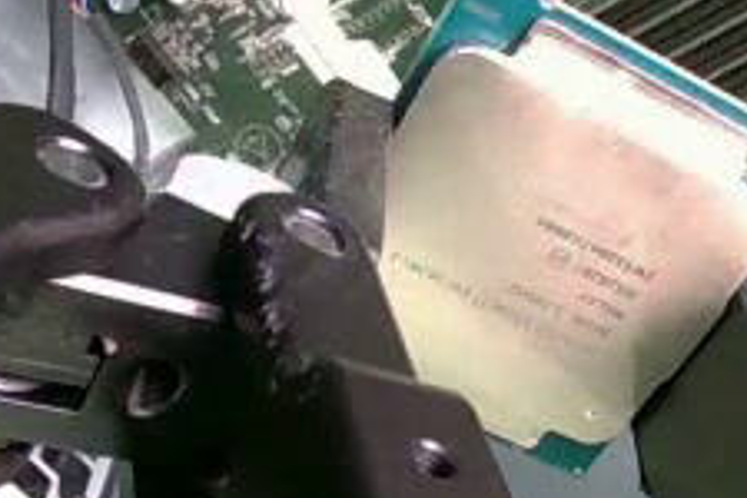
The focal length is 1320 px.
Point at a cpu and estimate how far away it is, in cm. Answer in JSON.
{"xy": [576, 247], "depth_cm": 14.5}
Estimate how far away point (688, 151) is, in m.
0.139
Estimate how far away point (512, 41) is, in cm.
14.6
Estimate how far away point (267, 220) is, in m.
0.112
